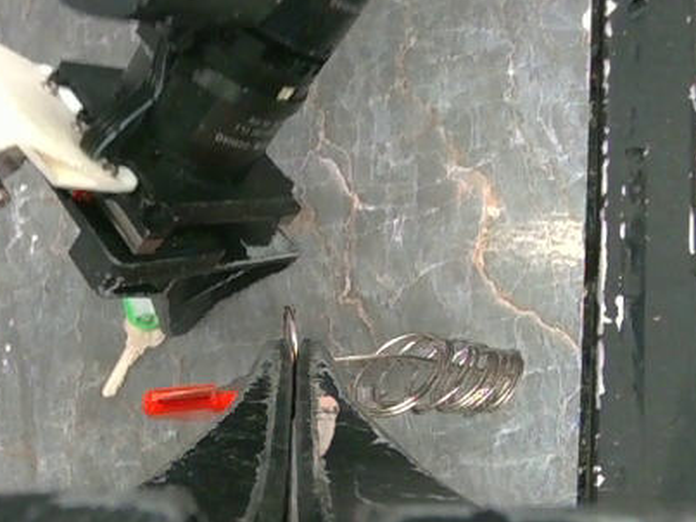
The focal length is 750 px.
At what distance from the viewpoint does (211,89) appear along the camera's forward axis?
0.754ft

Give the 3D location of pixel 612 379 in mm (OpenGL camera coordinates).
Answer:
(117, -53, -338)

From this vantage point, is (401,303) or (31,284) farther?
(31,284)

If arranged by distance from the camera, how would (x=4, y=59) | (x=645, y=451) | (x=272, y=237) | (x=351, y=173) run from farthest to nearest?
1. (x=351, y=173)
2. (x=645, y=451)
3. (x=272, y=237)
4. (x=4, y=59)

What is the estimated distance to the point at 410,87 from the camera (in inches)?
15.15

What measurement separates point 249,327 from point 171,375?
4.6 cm

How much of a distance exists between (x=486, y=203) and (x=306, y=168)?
9.2cm

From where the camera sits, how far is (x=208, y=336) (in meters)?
0.372

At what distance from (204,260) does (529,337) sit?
0.532 ft

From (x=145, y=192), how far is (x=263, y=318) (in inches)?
5.90

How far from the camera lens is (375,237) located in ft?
1.213

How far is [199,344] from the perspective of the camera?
14.61 inches

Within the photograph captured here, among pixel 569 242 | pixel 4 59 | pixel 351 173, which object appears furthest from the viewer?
pixel 351 173

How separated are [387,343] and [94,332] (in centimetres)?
15.3

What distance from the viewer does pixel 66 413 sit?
1.225ft

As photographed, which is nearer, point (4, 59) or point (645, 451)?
point (4, 59)

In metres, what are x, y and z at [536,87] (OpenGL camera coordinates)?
(0.092, 0.086, -0.375)

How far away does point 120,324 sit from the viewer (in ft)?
1.245

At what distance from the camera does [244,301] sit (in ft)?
1.222

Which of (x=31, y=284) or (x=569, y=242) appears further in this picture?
(x=31, y=284)

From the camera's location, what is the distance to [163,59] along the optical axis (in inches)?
9.10

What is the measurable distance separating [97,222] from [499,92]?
224 millimetres

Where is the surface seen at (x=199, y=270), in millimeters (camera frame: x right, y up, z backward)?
(-54, -3, -266)
